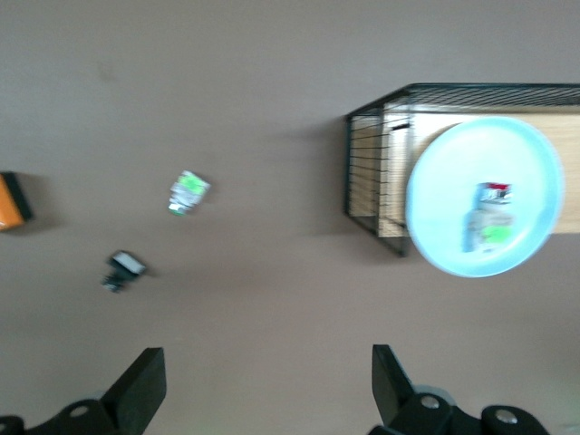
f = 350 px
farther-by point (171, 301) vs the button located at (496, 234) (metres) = 0.167
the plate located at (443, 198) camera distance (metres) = 0.407
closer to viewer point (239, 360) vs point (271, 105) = point (271, 105)
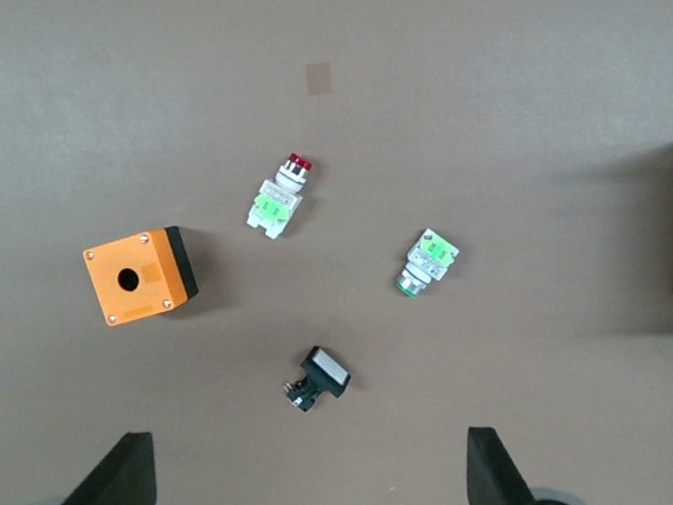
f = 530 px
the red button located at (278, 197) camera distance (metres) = 0.511
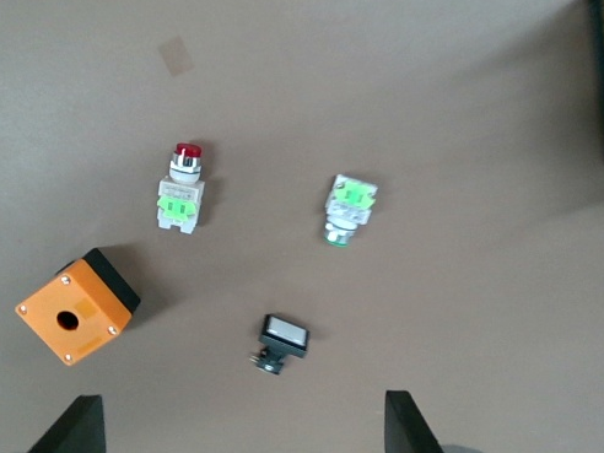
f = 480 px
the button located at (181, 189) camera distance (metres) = 0.433
